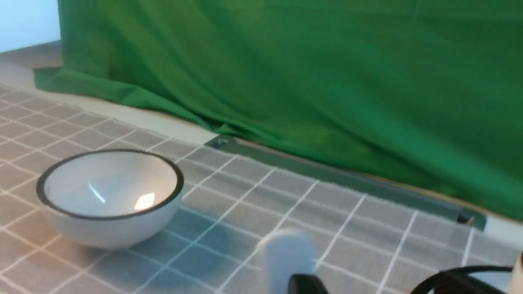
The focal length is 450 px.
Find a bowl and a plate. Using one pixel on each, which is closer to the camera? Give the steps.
Bowl: at (109, 191), depth ≈ 39.3 cm
Plate: at (495, 275), depth ≈ 32.6 cm
Compare the depths: 32.6 < 39.3
Answer: plate
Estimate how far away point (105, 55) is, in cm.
66.5
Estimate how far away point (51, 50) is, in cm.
89.2
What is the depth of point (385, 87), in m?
0.456
